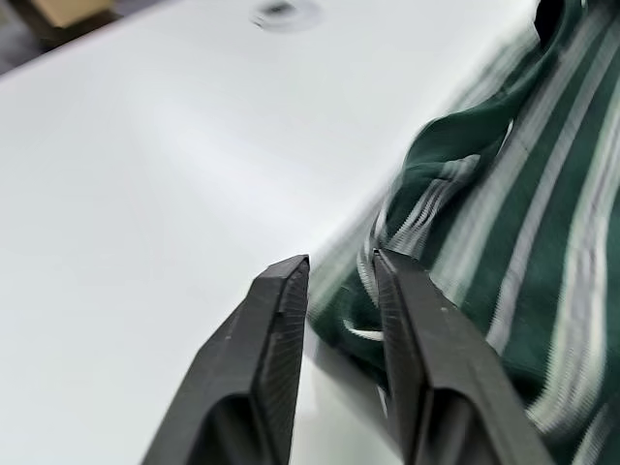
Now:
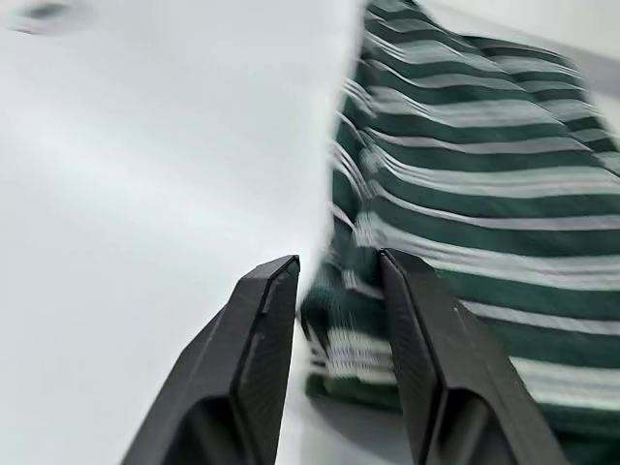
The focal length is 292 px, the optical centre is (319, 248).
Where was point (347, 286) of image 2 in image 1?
moved
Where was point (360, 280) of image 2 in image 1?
moved
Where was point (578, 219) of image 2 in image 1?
out of view
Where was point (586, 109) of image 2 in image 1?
out of view
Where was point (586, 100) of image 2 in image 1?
out of view
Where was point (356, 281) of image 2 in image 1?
moved
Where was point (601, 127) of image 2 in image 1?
out of view
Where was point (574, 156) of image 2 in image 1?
out of view
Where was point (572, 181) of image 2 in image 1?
out of view
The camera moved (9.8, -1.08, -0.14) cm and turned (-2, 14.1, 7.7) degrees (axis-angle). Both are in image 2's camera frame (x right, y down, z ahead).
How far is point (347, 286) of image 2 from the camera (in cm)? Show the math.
Match in image 1: it moved, so can't triangulate
Depth by eye ≈ 9.5 cm
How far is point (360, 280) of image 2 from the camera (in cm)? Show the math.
Match in image 1: it moved, so can't triangulate
Depth by eye ≈ 9.5 cm
